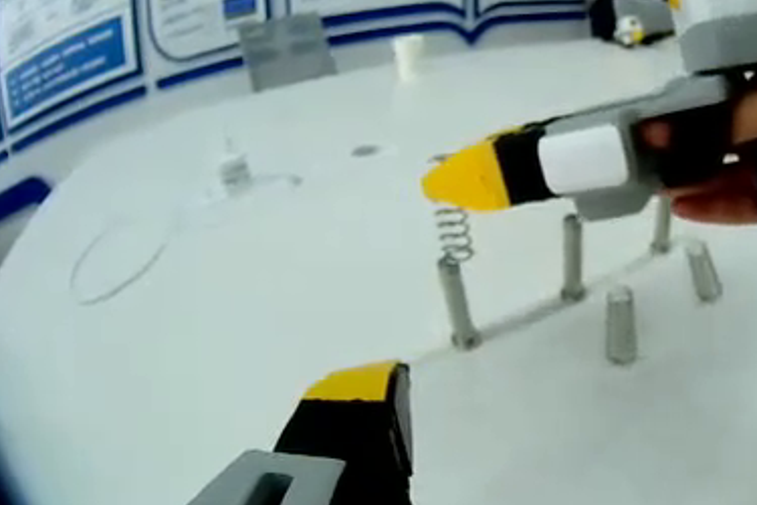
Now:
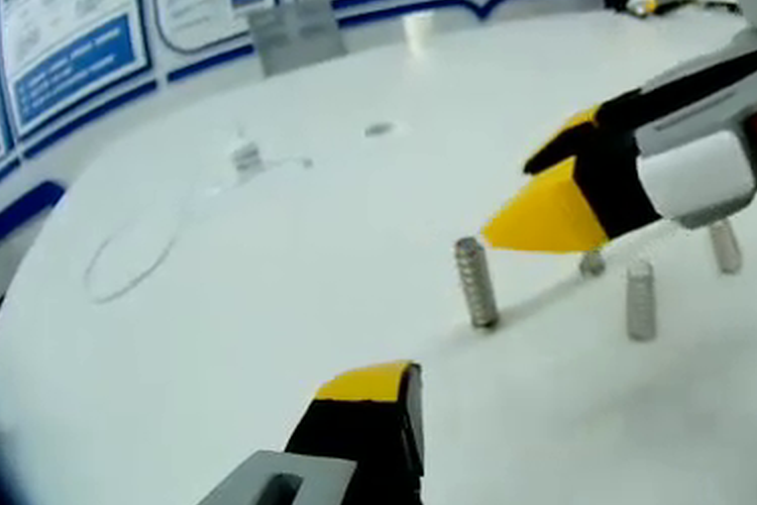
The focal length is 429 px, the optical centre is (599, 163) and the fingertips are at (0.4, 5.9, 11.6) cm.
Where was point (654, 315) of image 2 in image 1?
[635, 338]
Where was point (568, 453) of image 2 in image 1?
[552, 466]
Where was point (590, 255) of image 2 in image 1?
[572, 282]
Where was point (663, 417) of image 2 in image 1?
[646, 432]
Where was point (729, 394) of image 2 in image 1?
[710, 414]
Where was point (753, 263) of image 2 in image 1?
[733, 293]
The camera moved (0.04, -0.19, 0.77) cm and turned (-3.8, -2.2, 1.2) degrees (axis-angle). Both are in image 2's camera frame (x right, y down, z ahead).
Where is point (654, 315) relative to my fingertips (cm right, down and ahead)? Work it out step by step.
In image 1: (635, 338)
Lens distortion: too large to triangulate
Depth ≈ 22.9 cm
Right of the camera ≈ 3.1 cm
Down from the camera ≈ 8.5 cm
Offset = (right, down, depth) − fingertips = (3.1, 8.5, 22.9) − (0.4, 5.9, 11.6) = (2.7, 2.6, 11.3) cm
Would closing now pinch that exact spot? no
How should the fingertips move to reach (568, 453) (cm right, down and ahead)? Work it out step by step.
In image 1: (552, 466)
Lens distortion: too large to triangulate
Depth ≈ 15.4 cm
Right of the camera ≈ -1.3 cm
Down from the camera ≈ 12.5 cm
Offset = (right, down, depth) − fingertips = (-1.3, 12.5, 15.4) − (0.4, 5.9, 11.6) = (-1.7, 6.6, 3.8) cm
Would closing now pinch that exact spot? no
